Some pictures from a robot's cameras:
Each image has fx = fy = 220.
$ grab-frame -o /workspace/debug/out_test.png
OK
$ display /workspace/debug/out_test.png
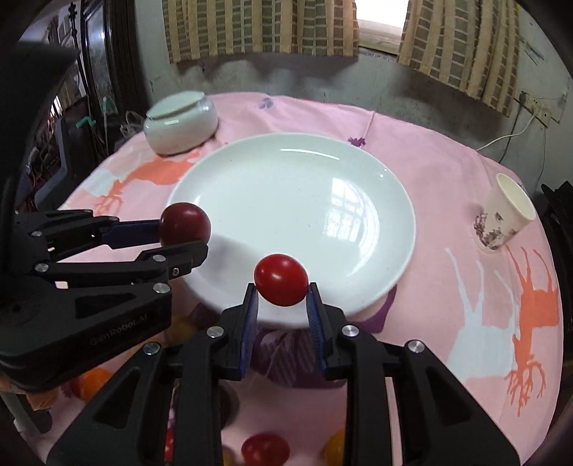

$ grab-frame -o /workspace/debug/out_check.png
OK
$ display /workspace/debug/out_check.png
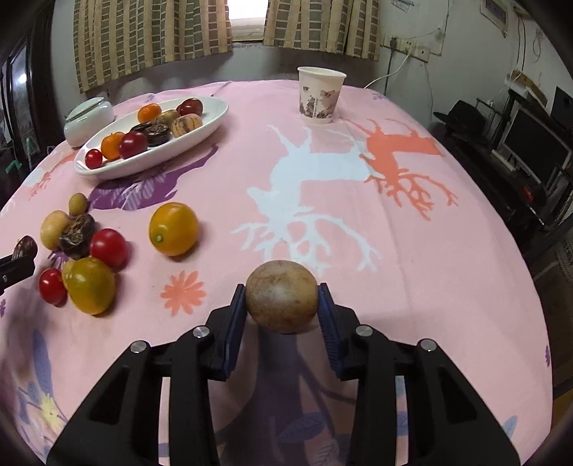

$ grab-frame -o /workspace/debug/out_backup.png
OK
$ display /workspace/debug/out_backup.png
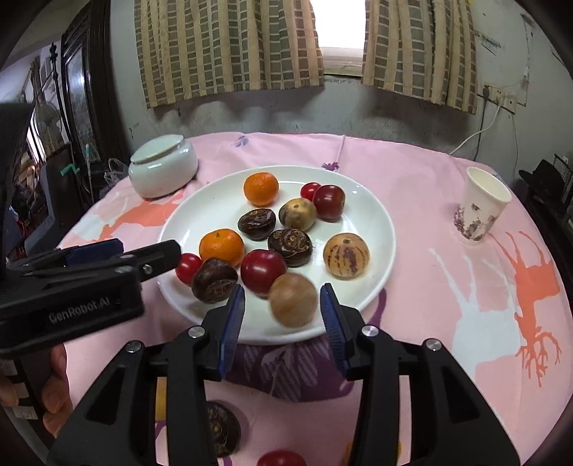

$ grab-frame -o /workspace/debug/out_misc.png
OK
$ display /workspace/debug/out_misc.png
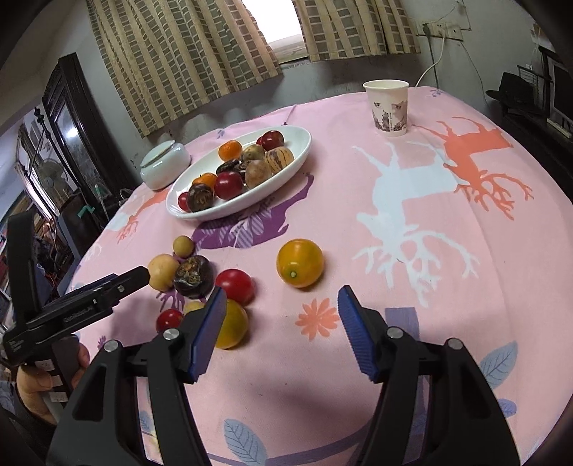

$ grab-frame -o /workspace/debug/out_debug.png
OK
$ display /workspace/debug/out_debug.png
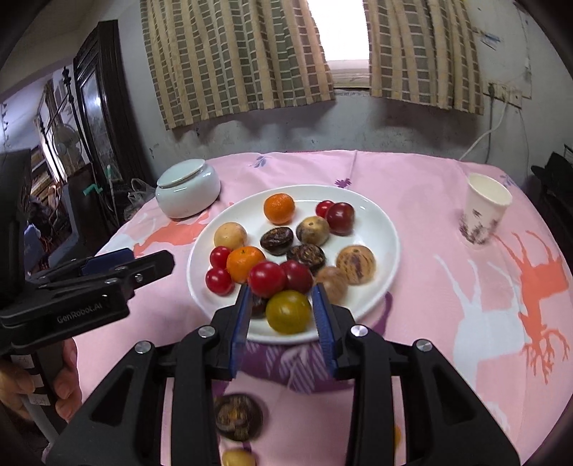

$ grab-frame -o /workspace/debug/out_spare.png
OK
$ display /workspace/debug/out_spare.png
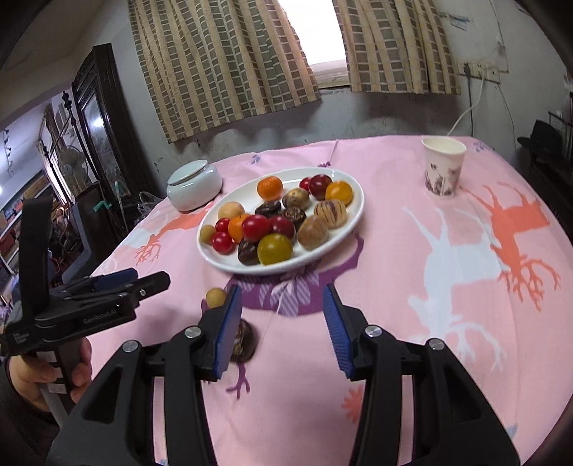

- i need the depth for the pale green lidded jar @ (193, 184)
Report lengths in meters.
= 0.442
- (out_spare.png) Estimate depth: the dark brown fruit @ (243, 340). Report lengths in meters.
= 0.180
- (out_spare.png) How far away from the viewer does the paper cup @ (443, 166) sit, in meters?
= 0.234
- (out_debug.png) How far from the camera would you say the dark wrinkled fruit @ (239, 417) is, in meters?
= 0.122
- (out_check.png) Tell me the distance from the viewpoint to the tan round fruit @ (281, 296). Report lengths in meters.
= 0.102
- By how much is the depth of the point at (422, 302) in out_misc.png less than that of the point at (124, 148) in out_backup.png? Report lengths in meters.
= 1.023
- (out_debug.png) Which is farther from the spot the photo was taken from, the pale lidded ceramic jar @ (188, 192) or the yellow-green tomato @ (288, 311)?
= pale lidded ceramic jar
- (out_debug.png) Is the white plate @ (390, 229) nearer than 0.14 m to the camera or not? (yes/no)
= no
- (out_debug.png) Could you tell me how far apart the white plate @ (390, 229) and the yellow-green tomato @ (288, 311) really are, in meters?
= 0.155
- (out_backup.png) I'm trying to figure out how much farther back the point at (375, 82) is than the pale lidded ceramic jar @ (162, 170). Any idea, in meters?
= 0.275
